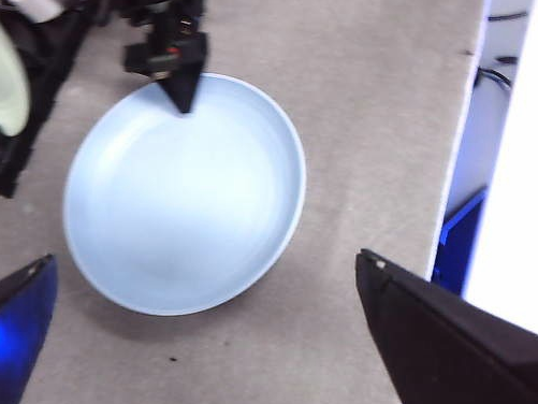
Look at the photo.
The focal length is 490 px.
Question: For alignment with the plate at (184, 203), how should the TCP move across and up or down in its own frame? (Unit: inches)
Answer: 0.8 inches left, then 3.7 inches down.

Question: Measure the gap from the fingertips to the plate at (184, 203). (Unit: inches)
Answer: 10.6 inches.

